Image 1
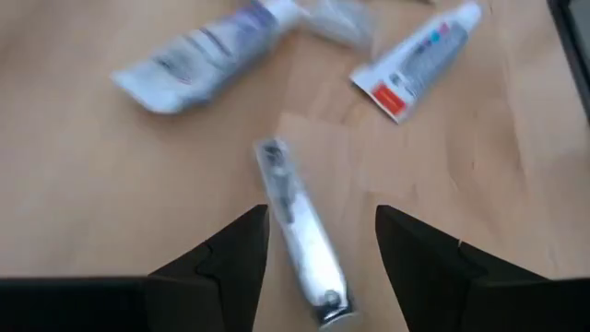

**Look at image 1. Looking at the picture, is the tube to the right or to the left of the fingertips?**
left

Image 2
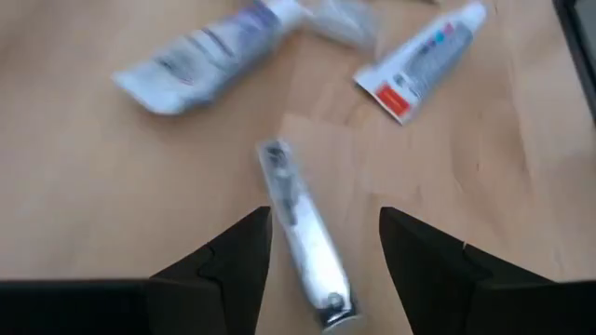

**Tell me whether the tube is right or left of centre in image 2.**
left

